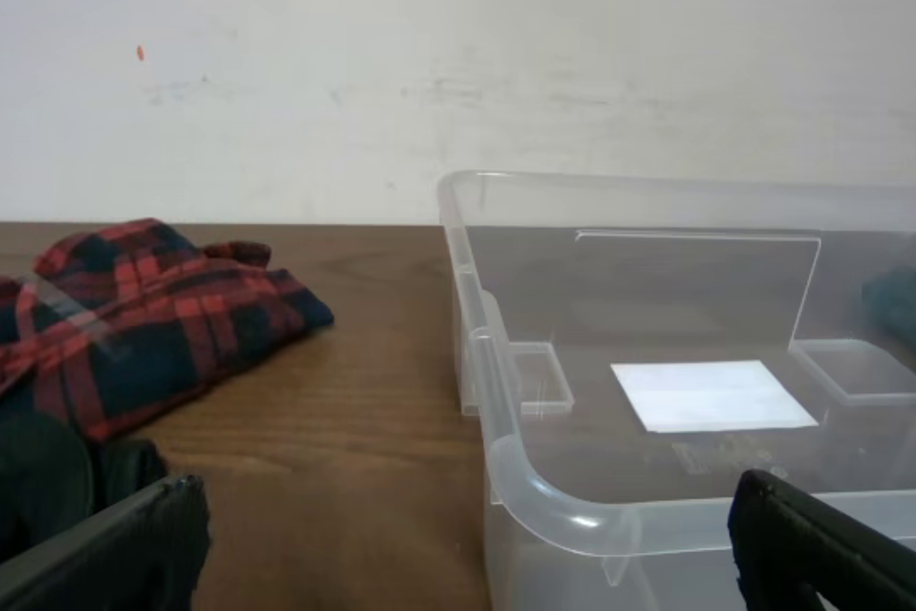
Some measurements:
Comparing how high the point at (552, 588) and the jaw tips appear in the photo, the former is lower.
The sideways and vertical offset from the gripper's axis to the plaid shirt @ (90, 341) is 219 mm left and 89 mm down.
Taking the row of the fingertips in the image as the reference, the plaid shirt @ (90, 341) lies above it.
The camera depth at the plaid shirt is 325 mm.
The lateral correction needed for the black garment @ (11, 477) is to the left.
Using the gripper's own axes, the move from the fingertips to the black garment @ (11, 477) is 198 mm left, 102 mm down and 112 mm forward.
